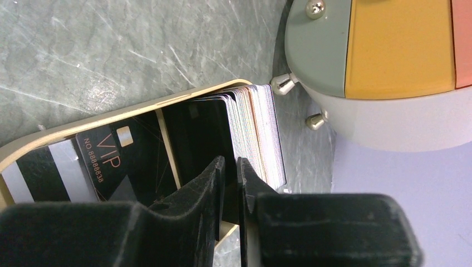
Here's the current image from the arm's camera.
<question>Must the end effector translate rightward to align with the black VIP card located at 122,147? Return a boolean.</question>
<answer>False</answer>
